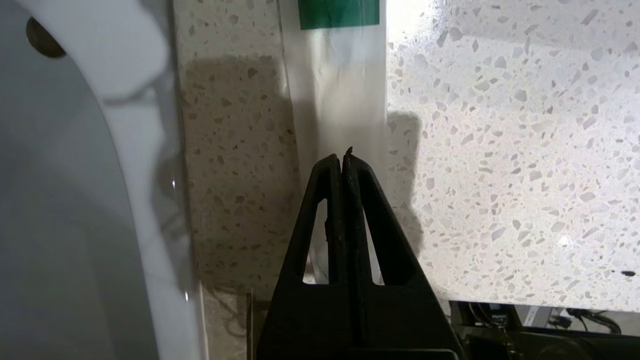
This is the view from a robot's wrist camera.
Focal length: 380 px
Q1. The spot at (x=410, y=41): more than 0.3 m from the lens or not? Return a boolean.
A1. false

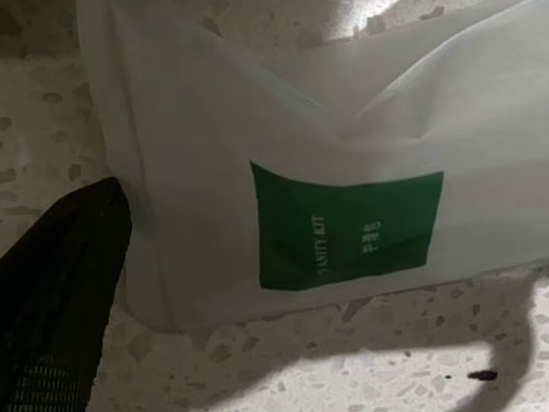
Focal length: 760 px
Q2. The spot at (x=144, y=299): more than 0.09 m from the lens or not? Return a boolean.
A2. true

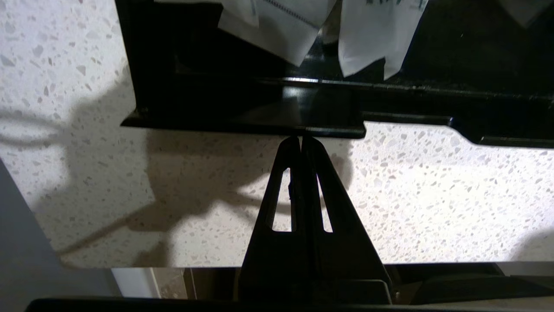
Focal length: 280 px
Q3. The spot at (x=207, y=197): more than 0.33 m from the lens or not? Return a boolean.
A3. false

